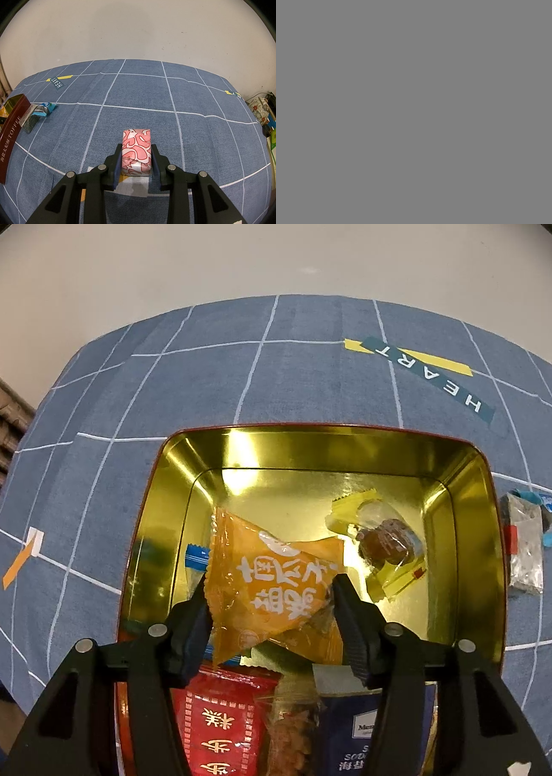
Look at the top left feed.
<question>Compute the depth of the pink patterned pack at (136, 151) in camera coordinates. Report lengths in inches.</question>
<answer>Maybe 4 inches.</answer>
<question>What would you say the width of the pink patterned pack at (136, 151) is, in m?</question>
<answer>Something like 0.03 meters.</answer>
